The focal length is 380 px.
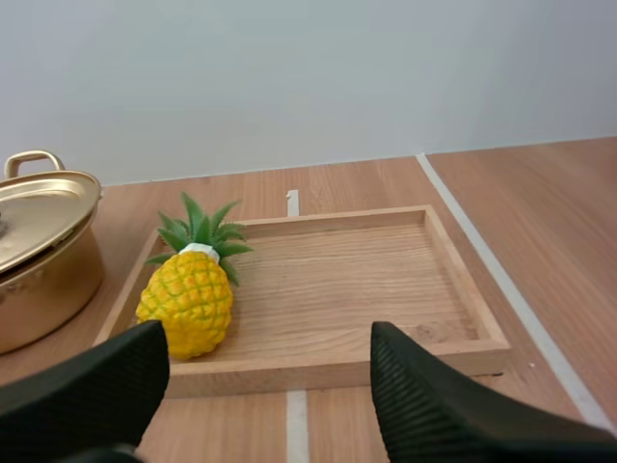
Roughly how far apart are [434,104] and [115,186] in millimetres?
412

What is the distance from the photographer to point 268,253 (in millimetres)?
330

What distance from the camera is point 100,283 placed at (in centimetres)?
32.7

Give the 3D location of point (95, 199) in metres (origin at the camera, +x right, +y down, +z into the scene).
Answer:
(-0.170, -0.029, 0.293)

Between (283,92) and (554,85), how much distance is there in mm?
316

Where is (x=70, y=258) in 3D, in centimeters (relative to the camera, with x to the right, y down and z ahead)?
(-17.7, 1.7, 27.3)

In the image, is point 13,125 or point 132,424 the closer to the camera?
point 132,424

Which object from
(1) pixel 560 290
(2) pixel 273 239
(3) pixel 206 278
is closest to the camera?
(3) pixel 206 278

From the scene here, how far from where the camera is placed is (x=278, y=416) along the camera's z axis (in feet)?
0.717

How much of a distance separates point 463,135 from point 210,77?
1.015ft

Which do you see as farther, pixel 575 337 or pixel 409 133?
pixel 409 133

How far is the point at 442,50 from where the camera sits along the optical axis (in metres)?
0.405

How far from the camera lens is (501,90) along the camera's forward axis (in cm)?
43.3

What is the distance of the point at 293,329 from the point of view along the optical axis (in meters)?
0.260

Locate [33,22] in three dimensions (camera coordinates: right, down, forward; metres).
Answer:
(-0.278, -0.213, 0.372)

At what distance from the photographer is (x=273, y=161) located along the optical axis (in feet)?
1.555

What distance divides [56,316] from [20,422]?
0.266 m

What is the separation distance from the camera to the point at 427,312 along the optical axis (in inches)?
10.25

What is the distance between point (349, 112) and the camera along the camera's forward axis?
441 millimetres

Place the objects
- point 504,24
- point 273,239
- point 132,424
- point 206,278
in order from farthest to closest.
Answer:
point 504,24, point 273,239, point 206,278, point 132,424

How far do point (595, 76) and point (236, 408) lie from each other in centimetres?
51.4

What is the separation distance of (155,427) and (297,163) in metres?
0.337

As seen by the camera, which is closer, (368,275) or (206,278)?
(206,278)
